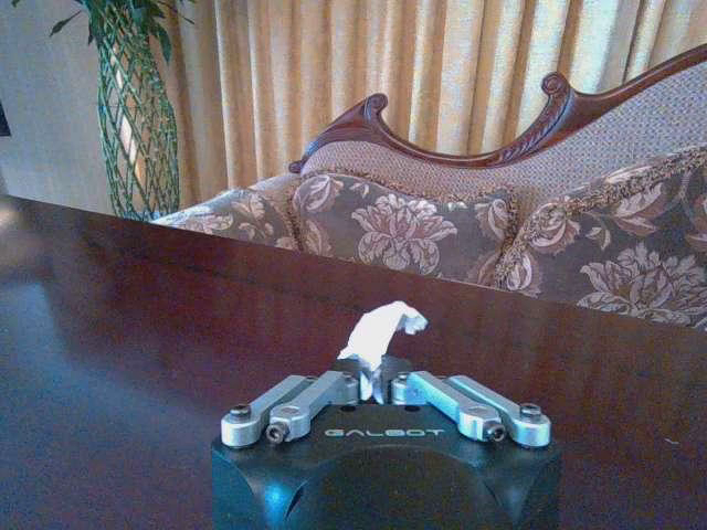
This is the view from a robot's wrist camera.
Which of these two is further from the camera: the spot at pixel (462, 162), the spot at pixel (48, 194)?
the spot at pixel (48, 194)
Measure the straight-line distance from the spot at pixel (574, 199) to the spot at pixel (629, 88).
1.3 feet
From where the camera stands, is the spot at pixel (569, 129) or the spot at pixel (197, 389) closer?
the spot at pixel (197, 389)
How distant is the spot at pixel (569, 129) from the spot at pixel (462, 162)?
1.1 feet
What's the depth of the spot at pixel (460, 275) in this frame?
4.2 feet
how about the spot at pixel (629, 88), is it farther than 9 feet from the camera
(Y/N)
N
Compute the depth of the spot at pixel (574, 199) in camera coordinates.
3.7 feet
